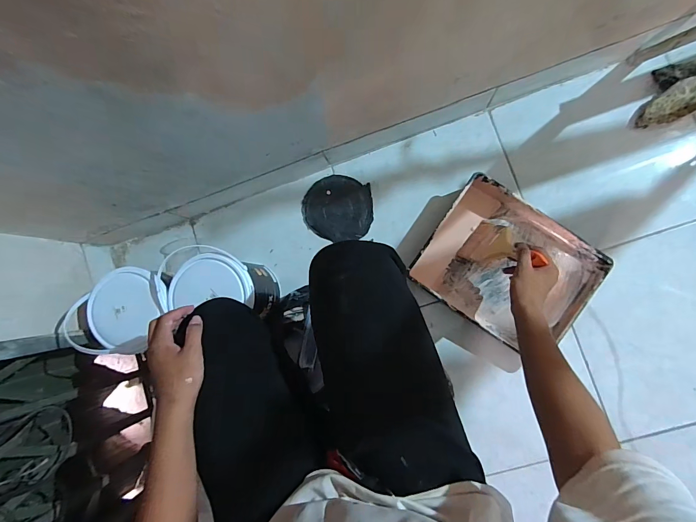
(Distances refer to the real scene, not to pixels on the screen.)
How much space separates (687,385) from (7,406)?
1303 mm

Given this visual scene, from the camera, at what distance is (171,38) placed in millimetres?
396

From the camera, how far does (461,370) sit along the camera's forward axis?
80.3 centimetres

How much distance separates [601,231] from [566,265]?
0.406 feet

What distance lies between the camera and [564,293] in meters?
0.764

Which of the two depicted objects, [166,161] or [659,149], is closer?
[166,161]

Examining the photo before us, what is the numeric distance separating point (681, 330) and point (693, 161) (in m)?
0.363

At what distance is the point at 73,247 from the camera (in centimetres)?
83.4

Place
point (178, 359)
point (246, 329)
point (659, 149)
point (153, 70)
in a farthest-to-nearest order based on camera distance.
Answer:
point (659, 149), point (246, 329), point (178, 359), point (153, 70)

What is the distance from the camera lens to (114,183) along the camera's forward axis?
2.147 ft

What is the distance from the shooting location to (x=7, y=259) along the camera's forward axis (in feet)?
2.360

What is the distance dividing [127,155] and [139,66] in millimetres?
222

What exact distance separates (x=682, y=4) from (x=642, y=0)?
0.388ft

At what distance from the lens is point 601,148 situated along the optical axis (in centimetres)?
78.0

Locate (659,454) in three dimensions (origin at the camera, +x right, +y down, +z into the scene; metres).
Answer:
(0.638, 0.397, 0.721)

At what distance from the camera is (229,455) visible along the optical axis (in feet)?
1.748

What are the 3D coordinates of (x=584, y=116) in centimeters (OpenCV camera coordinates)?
(53.2, -32.5, 79.0)

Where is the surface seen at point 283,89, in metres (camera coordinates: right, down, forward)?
(-0.101, -0.266, 0.547)

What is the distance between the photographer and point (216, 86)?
1.627 feet

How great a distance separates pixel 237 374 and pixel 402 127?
0.659 m

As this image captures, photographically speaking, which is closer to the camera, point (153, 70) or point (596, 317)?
point (153, 70)

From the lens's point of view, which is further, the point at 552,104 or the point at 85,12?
the point at 552,104

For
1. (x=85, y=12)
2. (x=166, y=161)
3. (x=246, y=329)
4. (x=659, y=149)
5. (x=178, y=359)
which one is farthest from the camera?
(x=659, y=149)
